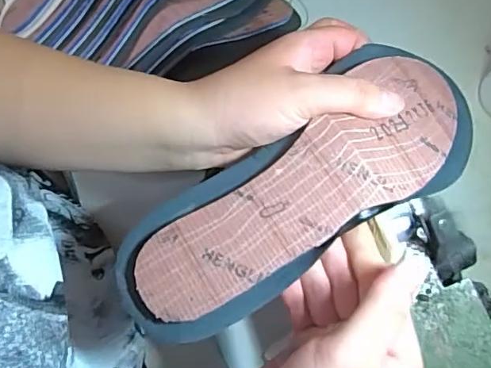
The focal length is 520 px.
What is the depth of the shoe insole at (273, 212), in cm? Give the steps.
Opposite edges: (123, 298), (455, 82)
Actual size ≈ 22.6 cm
Size in pixels = √((455 - 123)² + (298 - 82)²) = 396 px
Depth = focal length × actual size / size in pixels = 520 × 22.6 / 396 = 29.7 cm
